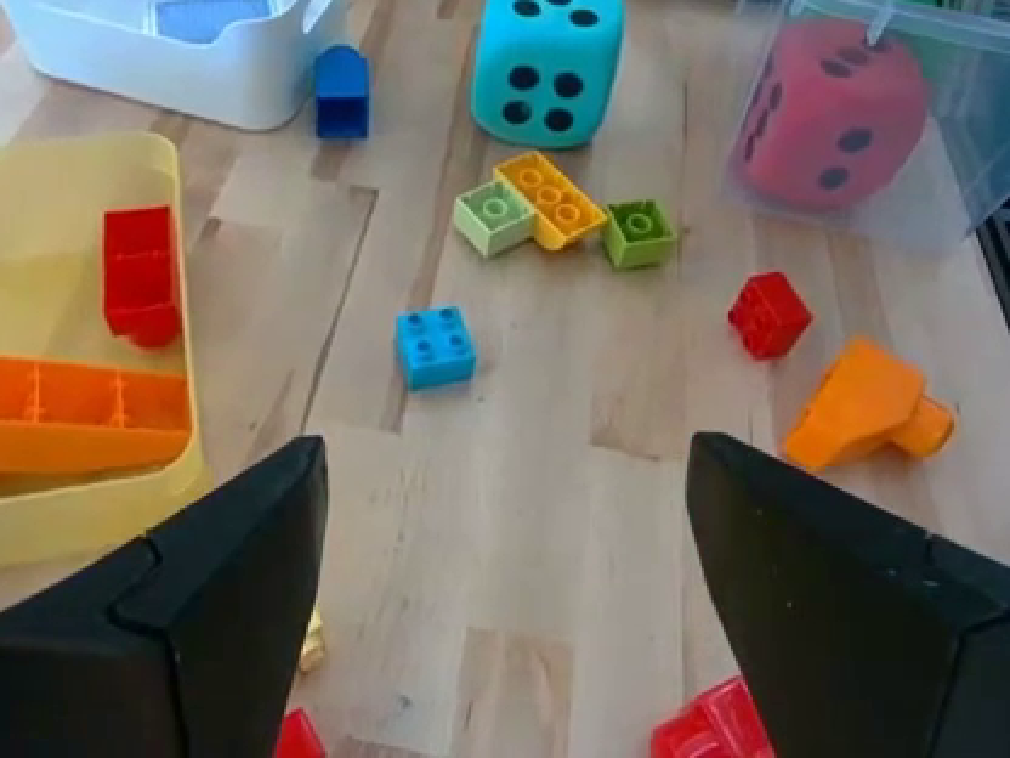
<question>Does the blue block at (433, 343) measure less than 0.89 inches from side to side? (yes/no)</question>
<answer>No.</answer>
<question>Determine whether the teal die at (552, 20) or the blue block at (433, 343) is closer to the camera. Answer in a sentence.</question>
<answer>Between the teal die at (552, 20) and the blue block at (433, 343), the one closer to the camera is the blue block.</answer>
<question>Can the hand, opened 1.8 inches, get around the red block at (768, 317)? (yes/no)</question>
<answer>Yes.</answer>
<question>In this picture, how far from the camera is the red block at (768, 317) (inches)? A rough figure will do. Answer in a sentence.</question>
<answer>The range from the camera to the red block at (768, 317) is 15 inches.</answer>
